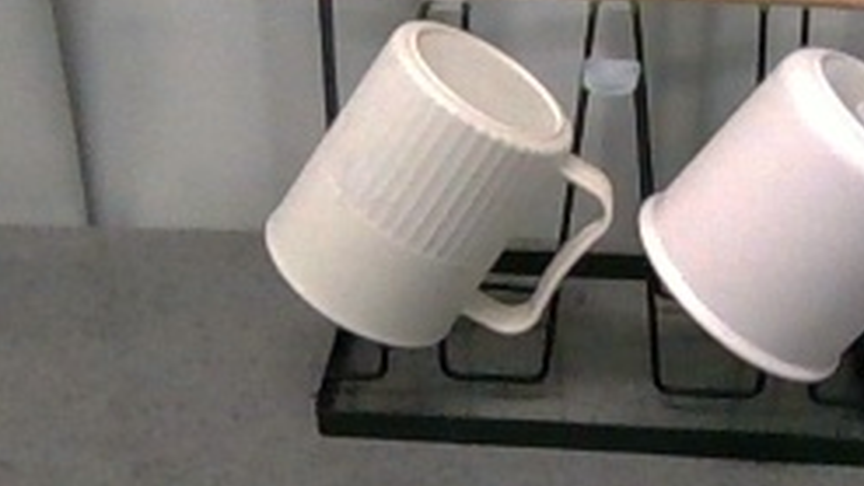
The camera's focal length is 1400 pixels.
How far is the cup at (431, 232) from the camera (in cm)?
51.6
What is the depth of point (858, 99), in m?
0.487
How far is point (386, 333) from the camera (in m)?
0.513
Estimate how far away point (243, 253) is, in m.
0.688
